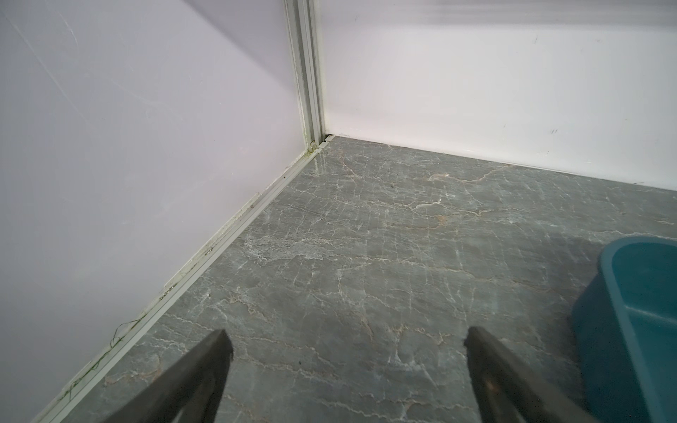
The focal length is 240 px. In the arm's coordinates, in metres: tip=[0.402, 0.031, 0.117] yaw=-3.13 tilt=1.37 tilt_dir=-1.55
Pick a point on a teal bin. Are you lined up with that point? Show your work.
Teal bin: at (624, 314)
Going straight down, the gripper lands at: (346, 421)
Offset right in the image ≈ 0.159 m
Offset up in the image ≈ 0.027 m
Image right, in the arm's axes = (cos(yaw), sin(yaw)) = (cos(-3.13), sin(-3.13)) = (-1.000, -0.012)
Image up, in the arm's axes = (-sin(yaw), cos(yaw)) = (0.012, -1.000)
Move = offset right · image right + offset up · image up = 0.159 · (-1.000, -0.012) + 0.027 · (0.012, -1.000) = (-0.159, -0.029) m
Target = tip + move = (0.402, 0.031) + (-0.159, -0.029) = (0.243, 0.002) m
Length of the move = √((-0.159)² + (-0.029)²) = 0.162 m
Lined up (within 0.02 m)? 0.162 ≥ 0.02, so no
